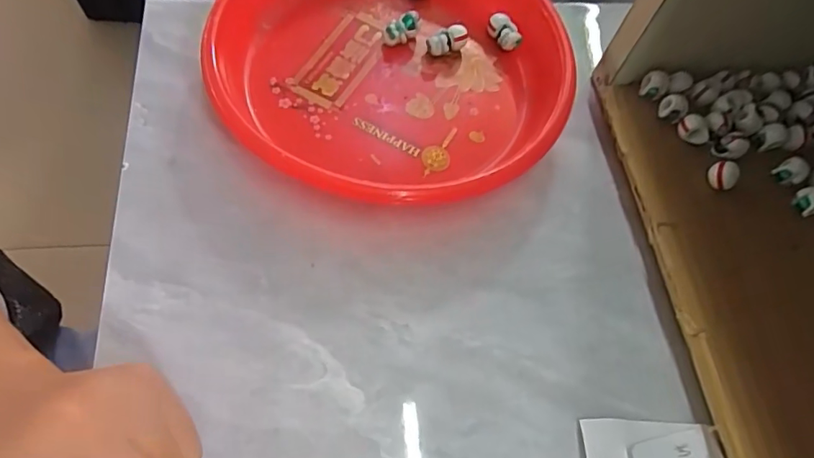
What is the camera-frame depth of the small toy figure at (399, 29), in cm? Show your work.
Opposite edges: (382, 40), (420, 21)
Real span parallel to the image plane ≈ 2.5 cm
Apparent span = √((420 − 382)² + (40 − 21)²) = 42 px
Focal length ≈ 510 px
Depth = focal length × real span ÷ apparent span = 510 × 2.5 ÷ 42 = 30.4 cm
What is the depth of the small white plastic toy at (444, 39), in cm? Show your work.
Opposite edges: (426, 48), (468, 34)
Real span parallel to the image plane ≈ 2.6 cm
Apparent span = √((468 − 426)² + (48 − 34)²) = 44 px
Depth = focal length × real span ÷ apparent span = 510 × 2.6 ÷ 44 = 30.1 cm
